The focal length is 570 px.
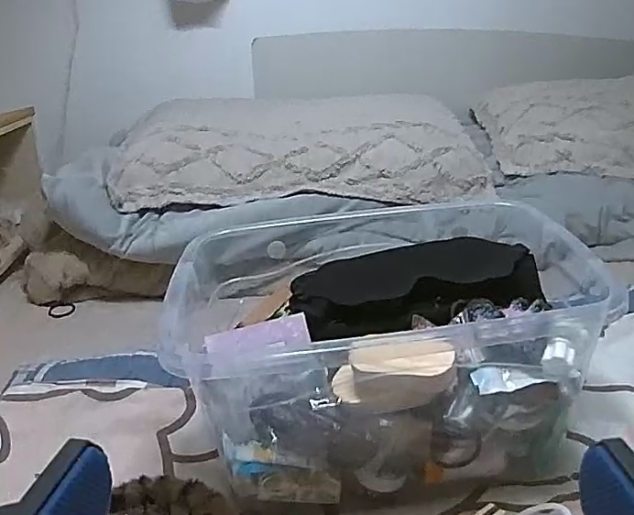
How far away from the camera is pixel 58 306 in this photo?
0.915 meters

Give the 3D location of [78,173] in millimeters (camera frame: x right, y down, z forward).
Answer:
(-416, -149, 914)

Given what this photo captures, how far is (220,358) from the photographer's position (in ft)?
1.261

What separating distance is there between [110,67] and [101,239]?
0.583 meters

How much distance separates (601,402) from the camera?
0.566 meters

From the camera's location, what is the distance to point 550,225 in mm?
549

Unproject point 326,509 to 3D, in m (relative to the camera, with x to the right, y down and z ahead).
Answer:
(0.008, 0.234, 0.490)

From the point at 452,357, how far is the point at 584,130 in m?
0.808

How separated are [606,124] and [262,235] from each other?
2.672ft

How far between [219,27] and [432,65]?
0.524m

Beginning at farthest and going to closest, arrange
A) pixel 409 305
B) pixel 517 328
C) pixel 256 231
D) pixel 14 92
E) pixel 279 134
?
pixel 14 92, pixel 279 134, pixel 256 231, pixel 409 305, pixel 517 328

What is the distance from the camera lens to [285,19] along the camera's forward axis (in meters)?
1.253

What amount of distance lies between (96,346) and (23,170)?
0.734 meters

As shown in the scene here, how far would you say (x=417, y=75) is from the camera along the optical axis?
4.337 feet

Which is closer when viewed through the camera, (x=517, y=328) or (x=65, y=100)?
(x=517, y=328)

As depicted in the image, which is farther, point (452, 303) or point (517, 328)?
point (452, 303)

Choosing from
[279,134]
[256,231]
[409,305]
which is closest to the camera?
[409,305]

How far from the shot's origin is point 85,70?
1.234 m

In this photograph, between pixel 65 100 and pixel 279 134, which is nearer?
pixel 279 134

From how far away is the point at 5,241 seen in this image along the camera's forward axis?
115.4cm

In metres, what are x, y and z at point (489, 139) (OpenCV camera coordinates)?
(0.362, -0.251, 1.133)

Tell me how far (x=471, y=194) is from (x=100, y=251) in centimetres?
64.8

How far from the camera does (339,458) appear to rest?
454mm
